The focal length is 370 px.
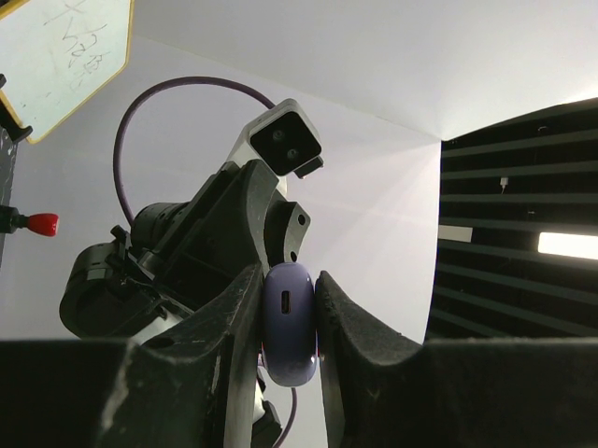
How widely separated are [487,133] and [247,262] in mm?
2397

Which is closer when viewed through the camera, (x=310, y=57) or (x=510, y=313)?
(x=310, y=57)

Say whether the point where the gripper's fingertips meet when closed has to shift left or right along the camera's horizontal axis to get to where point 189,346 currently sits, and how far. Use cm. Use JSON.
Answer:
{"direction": "left", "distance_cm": 1.8}

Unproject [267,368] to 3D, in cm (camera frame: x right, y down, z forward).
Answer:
(-0.9, 5.1, 13.1)

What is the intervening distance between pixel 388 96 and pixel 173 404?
84.8 centimetres

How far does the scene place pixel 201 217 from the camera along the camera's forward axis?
0.23 metres

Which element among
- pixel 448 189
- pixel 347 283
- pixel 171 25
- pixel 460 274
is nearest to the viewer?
pixel 171 25

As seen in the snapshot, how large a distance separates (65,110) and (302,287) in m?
0.60

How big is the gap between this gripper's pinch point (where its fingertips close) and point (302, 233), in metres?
0.11

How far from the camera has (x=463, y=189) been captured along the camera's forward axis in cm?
229.1

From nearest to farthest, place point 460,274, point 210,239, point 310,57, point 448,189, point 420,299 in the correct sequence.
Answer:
1. point 210,239
2. point 310,57
3. point 420,299
4. point 460,274
5. point 448,189

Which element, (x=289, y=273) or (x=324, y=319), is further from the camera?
(x=289, y=273)

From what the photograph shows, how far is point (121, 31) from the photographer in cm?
52.6

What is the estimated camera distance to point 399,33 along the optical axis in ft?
1.94

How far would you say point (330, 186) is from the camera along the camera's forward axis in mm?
861

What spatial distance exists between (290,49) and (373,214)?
430 mm

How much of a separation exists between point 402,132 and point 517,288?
1.39m

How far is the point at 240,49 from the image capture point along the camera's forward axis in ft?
2.28

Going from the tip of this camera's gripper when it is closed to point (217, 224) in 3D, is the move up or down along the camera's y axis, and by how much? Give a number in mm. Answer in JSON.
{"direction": "up", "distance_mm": 20}

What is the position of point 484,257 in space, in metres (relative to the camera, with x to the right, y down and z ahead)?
(1.096, 0.178, 2.080)

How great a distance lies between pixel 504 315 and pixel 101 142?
202.2 cm

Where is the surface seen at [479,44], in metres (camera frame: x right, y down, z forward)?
(0.304, -0.295, 0.589)

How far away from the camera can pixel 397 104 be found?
83.5 cm

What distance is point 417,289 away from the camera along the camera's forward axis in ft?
3.16

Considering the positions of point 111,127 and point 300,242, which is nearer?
point 300,242

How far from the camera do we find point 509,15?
522 millimetres

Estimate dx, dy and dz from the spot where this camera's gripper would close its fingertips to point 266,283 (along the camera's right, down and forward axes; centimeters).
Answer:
(-0.8, 0.2, -1.3)
